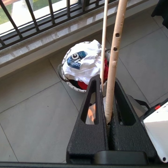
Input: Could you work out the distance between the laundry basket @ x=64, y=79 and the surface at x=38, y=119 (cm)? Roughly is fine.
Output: around 51 centimetres
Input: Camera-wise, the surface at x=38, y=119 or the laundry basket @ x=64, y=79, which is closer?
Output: the laundry basket @ x=64, y=79
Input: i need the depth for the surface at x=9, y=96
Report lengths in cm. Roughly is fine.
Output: around 134 centimetres
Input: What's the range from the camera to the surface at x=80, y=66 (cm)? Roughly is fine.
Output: around 100 centimetres
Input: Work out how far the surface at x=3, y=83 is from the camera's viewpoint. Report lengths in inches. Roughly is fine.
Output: around 53 inches
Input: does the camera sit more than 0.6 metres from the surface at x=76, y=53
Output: yes
